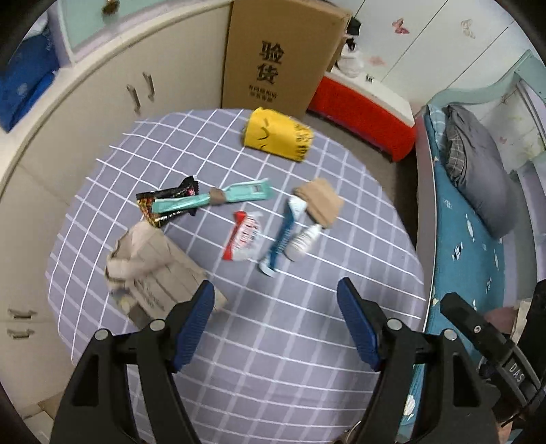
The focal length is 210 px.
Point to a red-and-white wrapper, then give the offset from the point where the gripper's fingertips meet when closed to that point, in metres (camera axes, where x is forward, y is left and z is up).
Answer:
(243, 235), offset (0.113, 0.036, 0.026)

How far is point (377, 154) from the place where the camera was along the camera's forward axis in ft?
4.431

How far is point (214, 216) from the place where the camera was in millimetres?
250

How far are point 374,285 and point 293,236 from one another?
5.51 inches

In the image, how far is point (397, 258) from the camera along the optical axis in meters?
0.292

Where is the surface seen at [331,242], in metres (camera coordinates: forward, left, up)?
(0.275, -0.075, -0.019)

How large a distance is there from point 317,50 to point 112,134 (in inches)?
30.52

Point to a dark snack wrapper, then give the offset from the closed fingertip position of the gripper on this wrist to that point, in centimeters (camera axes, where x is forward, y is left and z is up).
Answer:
(186, 189), offset (10.1, 10.5, 8.1)

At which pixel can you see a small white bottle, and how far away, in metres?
[304,240], 0.242 metres

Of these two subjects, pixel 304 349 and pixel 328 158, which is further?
pixel 328 158

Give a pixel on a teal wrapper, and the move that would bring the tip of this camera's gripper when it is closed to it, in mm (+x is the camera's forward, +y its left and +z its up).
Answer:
[211,197], offset (96, 71, 69)

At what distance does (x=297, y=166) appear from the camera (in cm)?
29.9

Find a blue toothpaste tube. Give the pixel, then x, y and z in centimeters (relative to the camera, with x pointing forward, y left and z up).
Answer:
(283,235), at (24.8, -1.0, -0.9)

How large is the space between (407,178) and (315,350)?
5.167 feet

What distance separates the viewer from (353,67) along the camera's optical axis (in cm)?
93.6

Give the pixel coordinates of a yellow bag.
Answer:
(278, 136)

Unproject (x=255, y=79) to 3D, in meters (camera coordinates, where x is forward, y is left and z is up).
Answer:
(0.801, 0.095, 0.699)

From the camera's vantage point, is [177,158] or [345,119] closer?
[177,158]

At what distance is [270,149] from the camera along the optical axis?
282 mm

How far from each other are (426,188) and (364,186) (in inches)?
36.58

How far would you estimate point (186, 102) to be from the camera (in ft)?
2.350

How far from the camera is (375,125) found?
113.3cm

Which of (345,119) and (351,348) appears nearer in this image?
(351,348)
